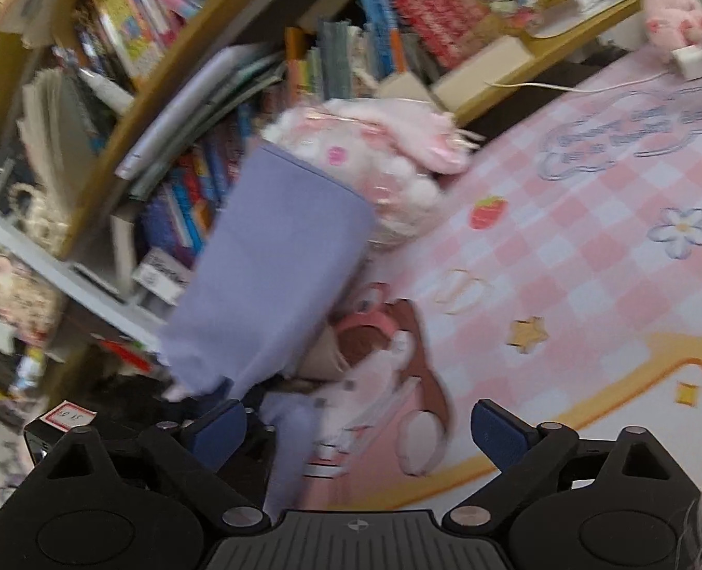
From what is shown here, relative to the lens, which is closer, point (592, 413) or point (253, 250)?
point (592, 413)

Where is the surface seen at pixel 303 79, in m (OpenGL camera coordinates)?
(-0.060, 0.262, -0.440)

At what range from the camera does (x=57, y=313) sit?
0.642 m

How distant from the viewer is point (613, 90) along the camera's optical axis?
28.4 centimetres

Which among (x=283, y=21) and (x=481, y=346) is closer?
(x=481, y=346)

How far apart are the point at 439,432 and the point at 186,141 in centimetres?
44.6

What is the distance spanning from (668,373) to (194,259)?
635 millimetres

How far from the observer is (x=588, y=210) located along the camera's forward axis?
240mm

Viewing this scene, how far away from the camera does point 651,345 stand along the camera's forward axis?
157mm

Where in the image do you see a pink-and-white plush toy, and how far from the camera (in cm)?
(368, 173), 35.4 cm

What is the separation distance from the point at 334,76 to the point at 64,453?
476 mm

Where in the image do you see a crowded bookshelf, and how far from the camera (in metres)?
(160,96), 0.396 metres

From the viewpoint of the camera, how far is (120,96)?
40.7cm

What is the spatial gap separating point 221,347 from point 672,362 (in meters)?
0.339

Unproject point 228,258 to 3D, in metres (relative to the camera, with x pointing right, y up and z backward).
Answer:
(-0.116, 0.027, -0.356)

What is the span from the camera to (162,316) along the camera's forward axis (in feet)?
2.195

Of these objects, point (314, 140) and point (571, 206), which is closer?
point (571, 206)

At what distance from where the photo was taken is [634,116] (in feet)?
0.810

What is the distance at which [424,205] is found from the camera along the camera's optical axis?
38.0cm
